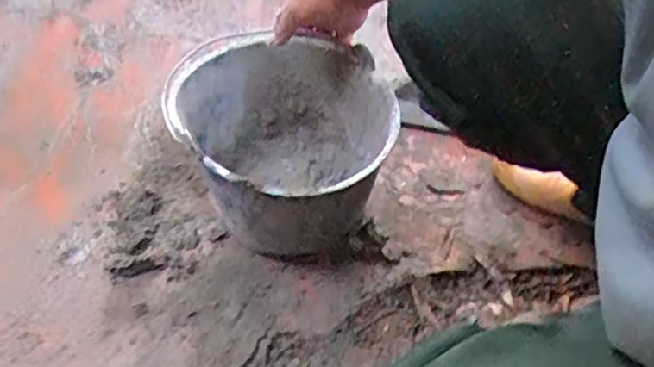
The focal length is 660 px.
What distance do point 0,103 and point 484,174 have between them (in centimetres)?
74.4

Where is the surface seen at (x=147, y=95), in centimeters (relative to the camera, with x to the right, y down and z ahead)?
(-28.8, -14.2, 105.5)

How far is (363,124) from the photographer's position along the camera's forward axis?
0.81m

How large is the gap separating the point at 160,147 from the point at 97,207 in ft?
0.43

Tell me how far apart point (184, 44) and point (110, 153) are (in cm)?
30.1

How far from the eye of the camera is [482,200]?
85.2 centimetres

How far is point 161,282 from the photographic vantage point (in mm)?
793

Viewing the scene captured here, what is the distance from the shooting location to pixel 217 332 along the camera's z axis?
0.74 metres

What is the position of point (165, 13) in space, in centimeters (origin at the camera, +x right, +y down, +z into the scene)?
(-29.7, -31.3, 120.8)

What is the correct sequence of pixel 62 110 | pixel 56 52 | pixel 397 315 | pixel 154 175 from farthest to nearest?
pixel 56 52, pixel 62 110, pixel 154 175, pixel 397 315

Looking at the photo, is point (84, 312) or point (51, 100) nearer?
point (84, 312)

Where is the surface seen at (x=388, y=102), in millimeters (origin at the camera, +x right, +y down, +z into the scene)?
(70, -93, 751)

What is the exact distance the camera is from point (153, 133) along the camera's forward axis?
3.260 ft

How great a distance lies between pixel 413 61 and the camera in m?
0.59

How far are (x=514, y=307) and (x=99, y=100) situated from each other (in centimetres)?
70.5

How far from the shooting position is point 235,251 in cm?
81.8

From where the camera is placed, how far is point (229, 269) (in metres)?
0.80

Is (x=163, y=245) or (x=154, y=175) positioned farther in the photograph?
(x=154, y=175)

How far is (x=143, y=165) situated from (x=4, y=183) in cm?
20.4

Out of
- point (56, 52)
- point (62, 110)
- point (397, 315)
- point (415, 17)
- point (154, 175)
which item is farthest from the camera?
point (56, 52)

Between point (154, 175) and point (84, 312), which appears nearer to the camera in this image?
point (84, 312)

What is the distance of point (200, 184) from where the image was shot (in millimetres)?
898

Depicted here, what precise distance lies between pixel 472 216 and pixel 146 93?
557 mm
